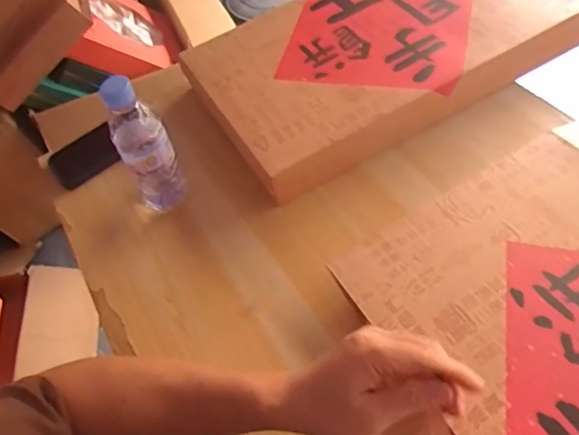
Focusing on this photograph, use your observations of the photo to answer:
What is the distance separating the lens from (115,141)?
55.2cm

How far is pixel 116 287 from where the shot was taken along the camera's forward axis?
1.899 ft

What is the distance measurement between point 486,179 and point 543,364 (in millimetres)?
199

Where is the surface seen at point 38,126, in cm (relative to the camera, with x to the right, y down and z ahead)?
(-64.6, -23.5, 125.2)

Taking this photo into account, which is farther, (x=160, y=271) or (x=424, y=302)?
(x=160, y=271)

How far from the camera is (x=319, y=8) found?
74.2cm

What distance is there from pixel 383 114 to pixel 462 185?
0.389 ft

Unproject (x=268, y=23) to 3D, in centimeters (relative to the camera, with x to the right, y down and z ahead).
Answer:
(-3.1, -28.8, 74.5)

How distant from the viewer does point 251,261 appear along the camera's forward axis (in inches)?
22.21

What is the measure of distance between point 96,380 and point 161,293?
0.147 m

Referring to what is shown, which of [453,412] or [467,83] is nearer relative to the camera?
[453,412]

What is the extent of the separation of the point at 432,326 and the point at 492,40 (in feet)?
1.211

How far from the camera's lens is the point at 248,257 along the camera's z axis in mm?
569

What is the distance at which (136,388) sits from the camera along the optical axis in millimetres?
426

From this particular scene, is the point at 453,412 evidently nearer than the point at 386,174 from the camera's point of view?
Yes

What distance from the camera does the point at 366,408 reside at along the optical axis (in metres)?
0.380

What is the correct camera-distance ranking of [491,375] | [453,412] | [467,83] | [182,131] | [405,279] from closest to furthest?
1. [453,412]
2. [491,375]
3. [405,279]
4. [467,83]
5. [182,131]

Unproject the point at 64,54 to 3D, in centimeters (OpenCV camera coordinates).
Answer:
(-53.7, -39.0, 116.4)

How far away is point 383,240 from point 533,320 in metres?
0.151

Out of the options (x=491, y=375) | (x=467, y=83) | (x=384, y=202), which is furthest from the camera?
(x=467, y=83)

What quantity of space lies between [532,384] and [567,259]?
0.131m

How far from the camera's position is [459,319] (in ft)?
1.588

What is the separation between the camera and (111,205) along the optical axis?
647mm
